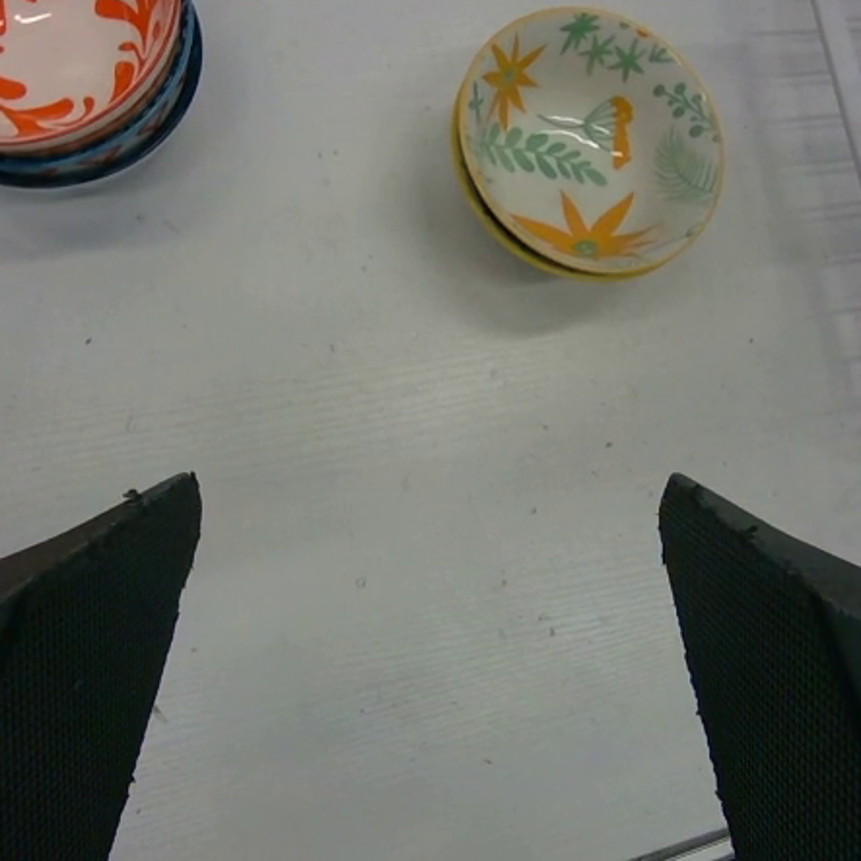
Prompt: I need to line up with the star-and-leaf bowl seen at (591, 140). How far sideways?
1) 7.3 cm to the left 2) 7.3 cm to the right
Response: 2

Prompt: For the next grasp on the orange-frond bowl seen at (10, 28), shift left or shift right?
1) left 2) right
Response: 1

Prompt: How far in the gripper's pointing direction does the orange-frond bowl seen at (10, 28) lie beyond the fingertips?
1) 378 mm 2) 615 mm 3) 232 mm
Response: 3

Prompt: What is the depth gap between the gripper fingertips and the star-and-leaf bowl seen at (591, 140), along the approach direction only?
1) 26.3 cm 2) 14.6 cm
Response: 1

